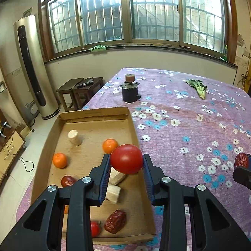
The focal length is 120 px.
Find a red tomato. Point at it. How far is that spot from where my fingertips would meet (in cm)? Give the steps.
Where the fingertips would meet: pixel (125, 157), depth ≈ 13.1 cm
Red tomato: pixel (126, 161), depth ≈ 10.3 cm
Forward = object depth - fingertip depth = 10.3 - 13.1 = -2.8 cm
Right of the fingertips ≈ 0.1 cm
Down from the fingertips ≈ -0.4 cm
Distance = sqrt(forward^2 + right^2 + down^2) = sqrt((-2.8)^2 + 0.1^2 + (-0.4)^2) = 2.8 cm
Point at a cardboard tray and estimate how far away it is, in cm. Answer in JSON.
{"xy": [95, 115], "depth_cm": 32.3}
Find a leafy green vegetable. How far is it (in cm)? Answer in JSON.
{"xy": [197, 86], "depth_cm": 46.7}
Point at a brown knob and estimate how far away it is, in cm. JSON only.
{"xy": [130, 77], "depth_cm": 37.6}
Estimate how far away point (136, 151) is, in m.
0.110
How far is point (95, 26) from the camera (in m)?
1.168
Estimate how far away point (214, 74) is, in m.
1.028
